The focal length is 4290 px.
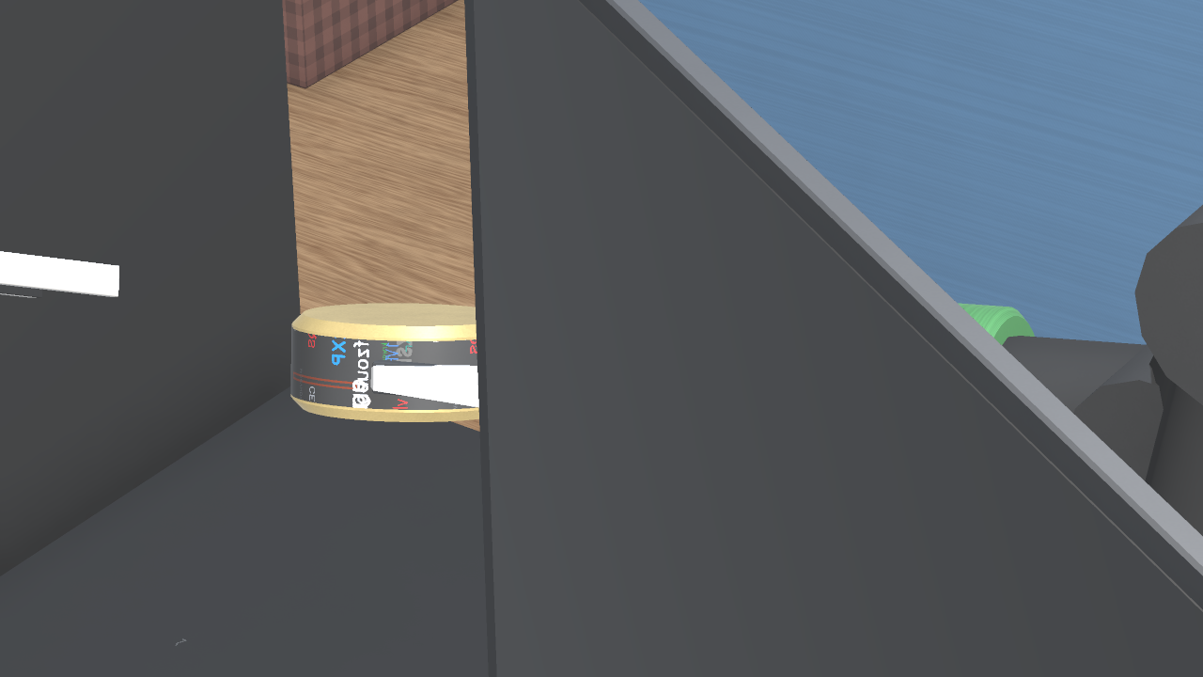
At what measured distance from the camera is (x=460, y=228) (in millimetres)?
3829

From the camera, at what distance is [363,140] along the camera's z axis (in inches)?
156.90

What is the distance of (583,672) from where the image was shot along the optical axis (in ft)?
4.272

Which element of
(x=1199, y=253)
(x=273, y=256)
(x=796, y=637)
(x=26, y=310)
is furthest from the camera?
(x=273, y=256)

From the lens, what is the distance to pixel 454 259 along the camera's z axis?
377.7 centimetres

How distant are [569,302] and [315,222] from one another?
261.3 centimetres

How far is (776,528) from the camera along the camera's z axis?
3.703ft

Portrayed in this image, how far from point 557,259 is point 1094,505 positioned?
12.86 inches

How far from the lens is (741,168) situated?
1100mm

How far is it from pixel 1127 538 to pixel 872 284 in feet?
0.415

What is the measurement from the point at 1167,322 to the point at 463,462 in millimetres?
609

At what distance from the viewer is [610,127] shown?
118.3cm

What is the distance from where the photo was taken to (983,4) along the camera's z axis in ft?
6.190

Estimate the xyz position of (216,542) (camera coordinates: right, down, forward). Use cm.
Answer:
(-16.6, 8.8, 184.6)

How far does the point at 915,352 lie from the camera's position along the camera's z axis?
1.021 m

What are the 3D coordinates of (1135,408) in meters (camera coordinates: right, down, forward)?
(0.177, 0.023, 1.425)

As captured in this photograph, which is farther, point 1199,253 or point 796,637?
point 1199,253

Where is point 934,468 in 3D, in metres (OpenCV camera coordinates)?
(0.080, 0.031, 1.025)

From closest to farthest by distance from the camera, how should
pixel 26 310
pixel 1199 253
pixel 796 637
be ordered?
pixel 796 637, pixel 1199 253, pixel 26 310

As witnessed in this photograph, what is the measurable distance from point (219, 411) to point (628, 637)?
2.353 ft

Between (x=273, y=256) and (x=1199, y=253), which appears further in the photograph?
(x=273, y=256)

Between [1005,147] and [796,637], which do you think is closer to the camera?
[796,637]

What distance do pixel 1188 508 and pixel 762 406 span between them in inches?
11.99
